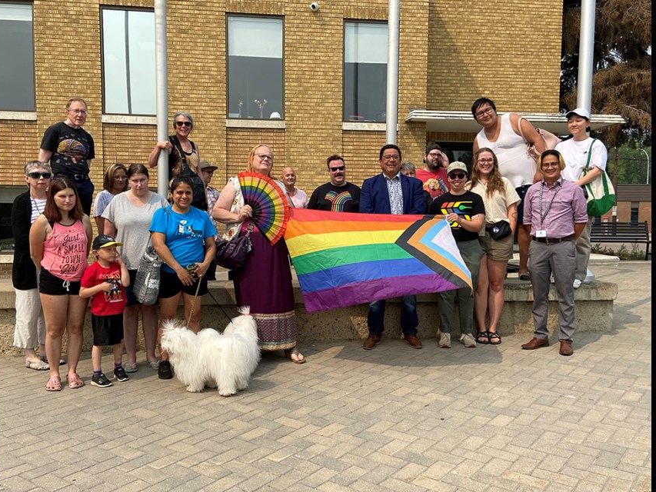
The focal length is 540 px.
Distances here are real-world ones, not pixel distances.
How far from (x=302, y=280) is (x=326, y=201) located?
120 cm

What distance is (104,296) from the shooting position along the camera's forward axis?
4972 mm

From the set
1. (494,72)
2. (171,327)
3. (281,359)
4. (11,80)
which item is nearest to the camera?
(171,327)

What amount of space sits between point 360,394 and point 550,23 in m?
13.0

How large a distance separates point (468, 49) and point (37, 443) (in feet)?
44.2

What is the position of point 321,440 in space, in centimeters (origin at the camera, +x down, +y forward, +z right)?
(139, 387, -4)

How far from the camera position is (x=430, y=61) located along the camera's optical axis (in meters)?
14.1

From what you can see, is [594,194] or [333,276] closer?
[333,276]

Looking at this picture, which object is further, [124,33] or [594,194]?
[124,33]

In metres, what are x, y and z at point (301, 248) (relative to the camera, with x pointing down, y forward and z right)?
(0.03, 5.56, -0.27)

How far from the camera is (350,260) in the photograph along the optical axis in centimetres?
553

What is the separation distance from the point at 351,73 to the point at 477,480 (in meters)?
11.1

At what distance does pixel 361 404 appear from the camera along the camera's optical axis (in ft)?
15.0

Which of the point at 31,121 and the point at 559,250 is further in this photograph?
the point at 31,121

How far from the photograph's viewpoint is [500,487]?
322 cm

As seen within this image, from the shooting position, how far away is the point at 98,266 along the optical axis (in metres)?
4.89

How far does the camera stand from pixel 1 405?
4549 mm

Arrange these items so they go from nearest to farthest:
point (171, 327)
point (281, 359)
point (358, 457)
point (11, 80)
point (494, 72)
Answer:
point (358, 457) → point (171, 327) → point (281, 359) → point (11, 80) → point (494, 72)

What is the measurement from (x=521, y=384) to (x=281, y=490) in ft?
9.24

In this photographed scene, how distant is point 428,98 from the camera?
46.3 feet

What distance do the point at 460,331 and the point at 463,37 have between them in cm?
1003

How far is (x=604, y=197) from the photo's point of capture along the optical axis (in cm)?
646

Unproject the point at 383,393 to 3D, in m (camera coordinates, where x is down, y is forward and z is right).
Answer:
(1.32, 4.83, 0.49)
